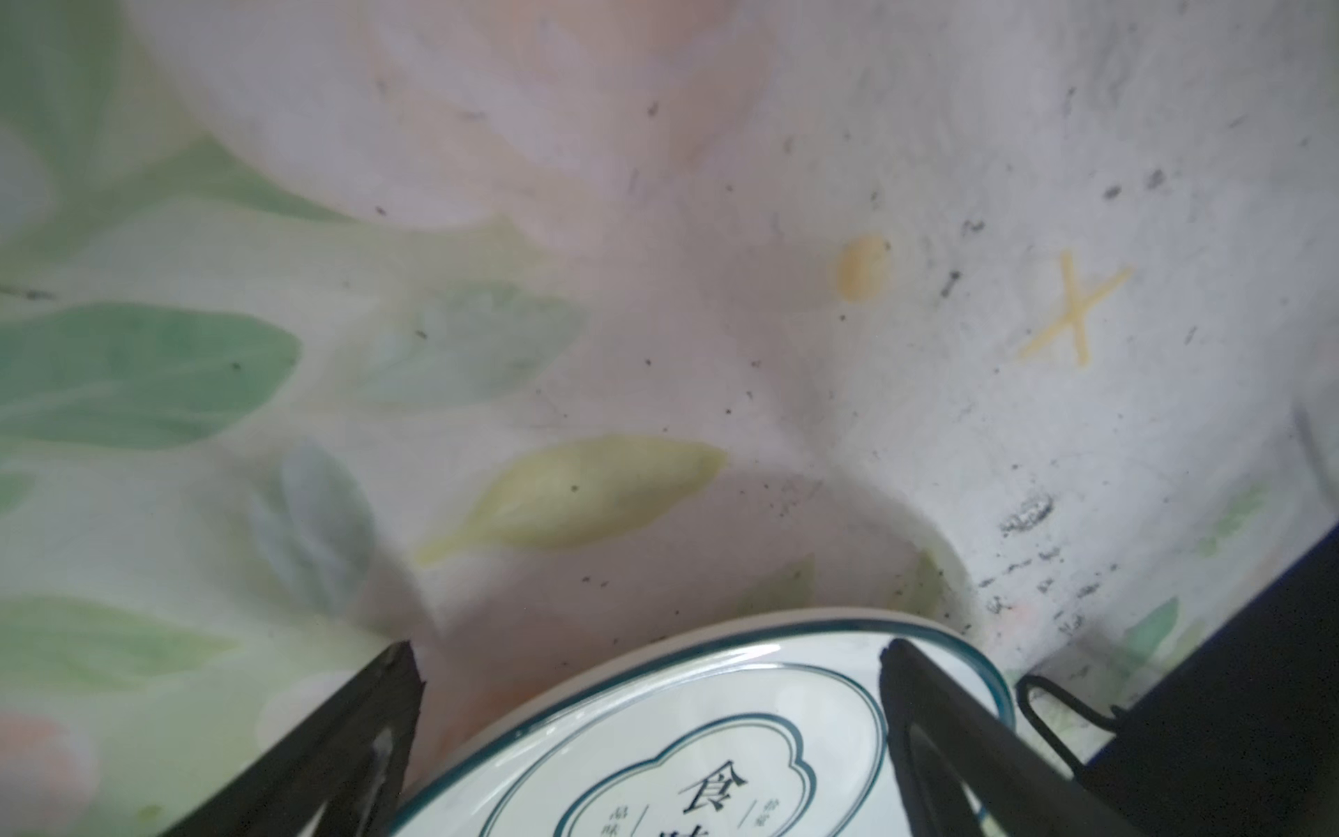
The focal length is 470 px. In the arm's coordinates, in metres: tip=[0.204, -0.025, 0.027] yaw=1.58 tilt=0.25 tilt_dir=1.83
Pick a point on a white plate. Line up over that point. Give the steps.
White plate: pixel (722, 734)
Spot straight below the gripper: (628, 595)
Offset right in the picture ≈ 0.026 m
Offset up in the picture ≈ -0.049 m
Picture right, in the arm's axes = (cos(yaw), sin(yaw)) = (cos(1.58), sin(1.58)) = (-0.009, 1.000)
Picture up, in the arm's axes = (-sin(yaw), cos(yaw)) = (-1.000, -0.009)
Move = offset right · picture right + offset up · picture up = 0.026 · (-0.009, 1.000) + (-0.049) · (-1.000, -0.009) = (0.049, 0.026) m
Goal = tip + move = (0.204, -0.025) + (0.049, 0.026) = (0.253, 0.001) m
Length of the move = √(0.049² + 0.026²) = 0.055 m
Lined up before the move (within 0.02 m)? 0.055 ≥ 0.02, so no
